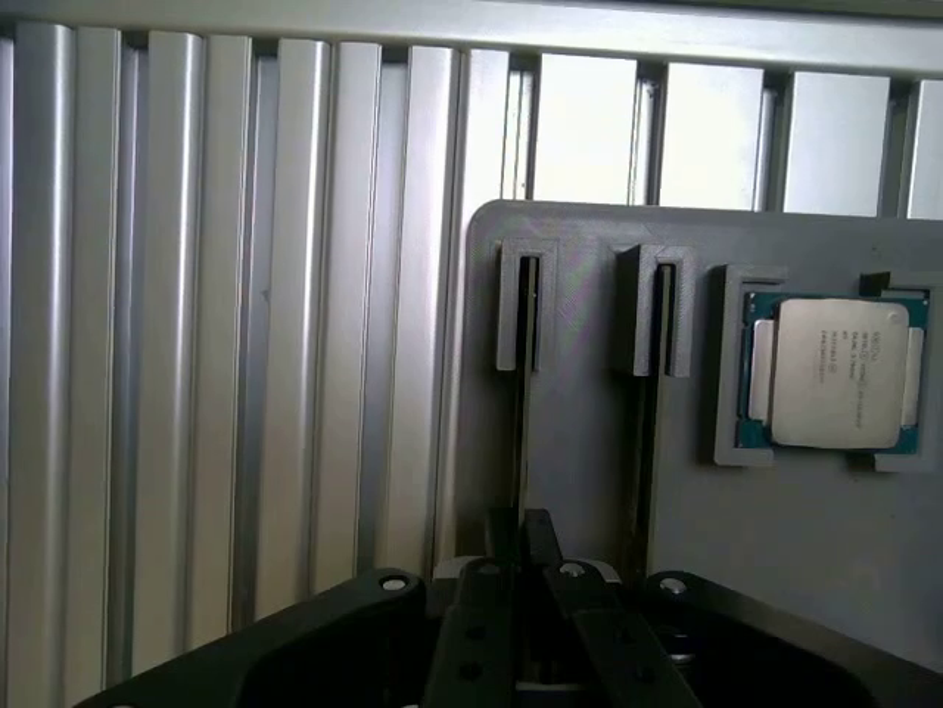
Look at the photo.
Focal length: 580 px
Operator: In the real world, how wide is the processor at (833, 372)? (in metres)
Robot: About 0.051 m, judging by the image.
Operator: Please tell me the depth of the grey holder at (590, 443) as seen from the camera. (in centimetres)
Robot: Looks like 17.7 cm.
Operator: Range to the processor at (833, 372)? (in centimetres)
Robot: The camera is 16.2 cm from the processor at (833, 372).
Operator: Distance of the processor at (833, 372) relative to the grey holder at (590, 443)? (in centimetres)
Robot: That's roughly 7.1 cm.
